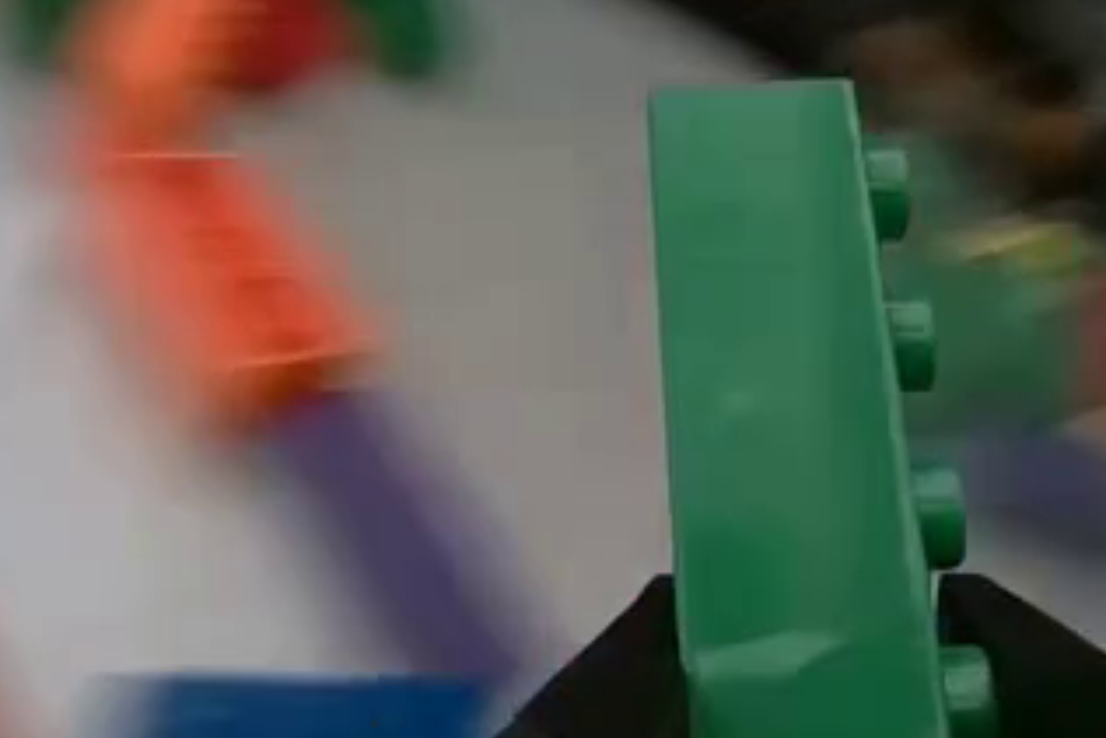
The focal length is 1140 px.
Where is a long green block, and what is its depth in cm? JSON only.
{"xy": [806, 596], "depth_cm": 8.7}
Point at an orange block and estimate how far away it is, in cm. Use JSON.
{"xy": [246, 316], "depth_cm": 23.7}
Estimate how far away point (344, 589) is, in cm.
23.0
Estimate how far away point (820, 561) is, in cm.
8.9
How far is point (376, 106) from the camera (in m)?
0.356
